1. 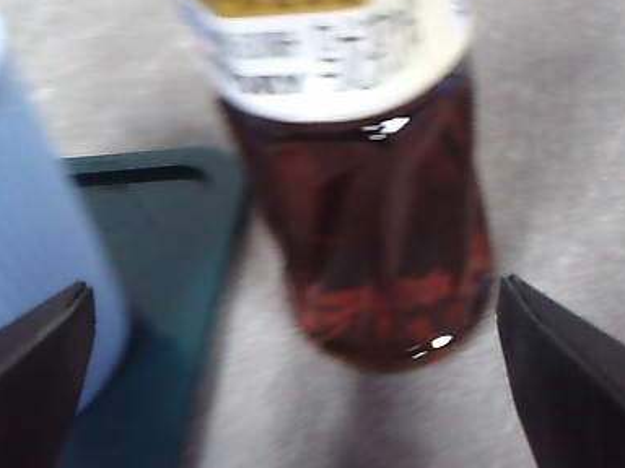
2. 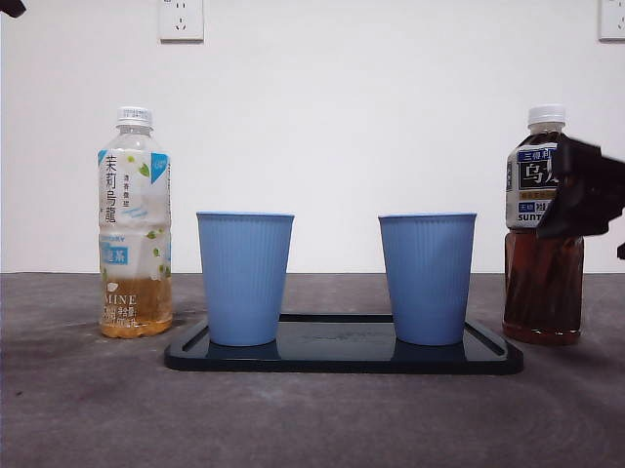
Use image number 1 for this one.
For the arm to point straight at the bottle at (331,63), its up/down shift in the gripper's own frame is 3 cm up.
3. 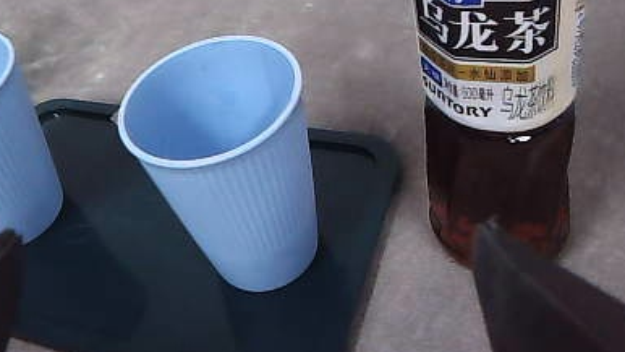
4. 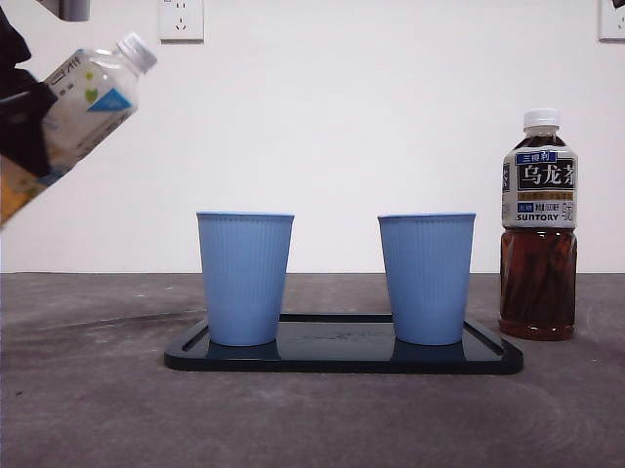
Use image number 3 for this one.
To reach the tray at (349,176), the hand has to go right.
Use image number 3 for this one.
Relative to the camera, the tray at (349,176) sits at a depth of 40 cm.
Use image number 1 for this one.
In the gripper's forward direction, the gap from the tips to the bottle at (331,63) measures 3 cm.
